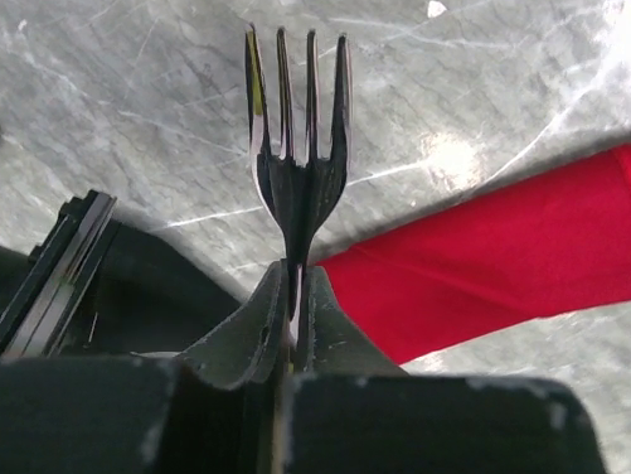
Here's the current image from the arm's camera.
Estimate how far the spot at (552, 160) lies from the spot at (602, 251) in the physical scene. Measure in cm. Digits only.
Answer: 5.4
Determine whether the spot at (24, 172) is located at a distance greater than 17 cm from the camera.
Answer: yes
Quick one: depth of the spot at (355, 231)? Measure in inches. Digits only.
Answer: 12.3
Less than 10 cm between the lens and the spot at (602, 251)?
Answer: no
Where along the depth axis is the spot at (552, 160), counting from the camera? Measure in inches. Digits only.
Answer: 10.4
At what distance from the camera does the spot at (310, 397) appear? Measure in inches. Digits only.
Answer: 1.3
